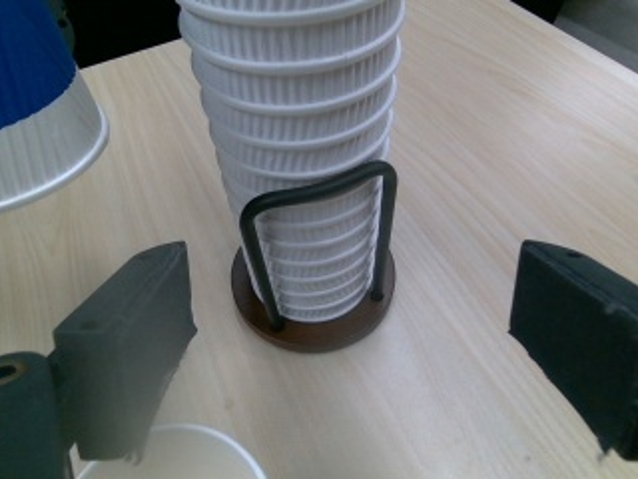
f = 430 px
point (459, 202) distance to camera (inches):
13
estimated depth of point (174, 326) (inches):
3
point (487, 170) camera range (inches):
14
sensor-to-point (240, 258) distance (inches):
11
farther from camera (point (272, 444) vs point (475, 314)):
point (475, 314)
